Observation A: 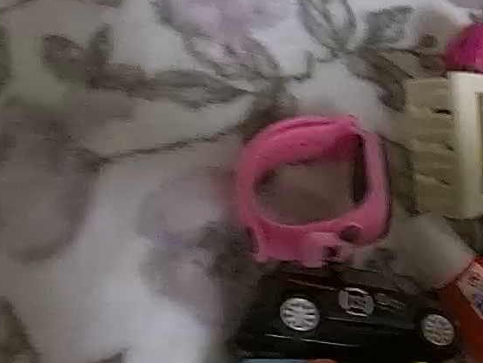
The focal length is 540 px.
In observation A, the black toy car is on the right.
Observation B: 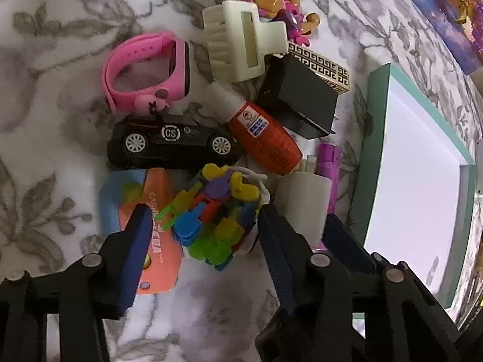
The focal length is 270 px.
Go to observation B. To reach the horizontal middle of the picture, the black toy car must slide right.
